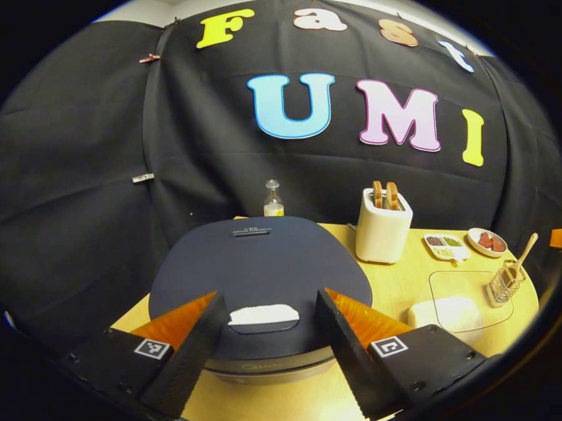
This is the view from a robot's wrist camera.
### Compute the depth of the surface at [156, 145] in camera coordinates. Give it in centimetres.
About 76.5 centimeters

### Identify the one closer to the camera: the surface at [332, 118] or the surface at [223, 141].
The surface at [332, 118]

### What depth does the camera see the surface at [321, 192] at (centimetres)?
About 74.1 centimeters

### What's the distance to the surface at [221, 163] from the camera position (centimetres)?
About 77.6 centimeters

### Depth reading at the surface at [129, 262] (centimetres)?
About 67.3 centimeters

